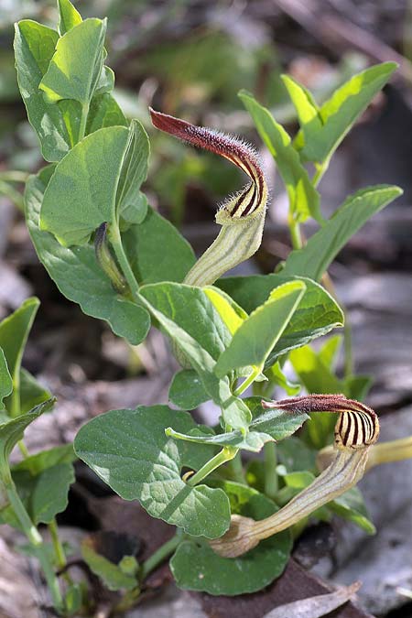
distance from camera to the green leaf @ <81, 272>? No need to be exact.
0.26 m
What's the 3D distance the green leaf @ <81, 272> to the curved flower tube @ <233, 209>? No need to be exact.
0.04 m
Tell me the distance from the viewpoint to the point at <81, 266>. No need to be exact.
0.26 m
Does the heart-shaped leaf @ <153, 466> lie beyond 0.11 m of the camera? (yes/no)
Yes
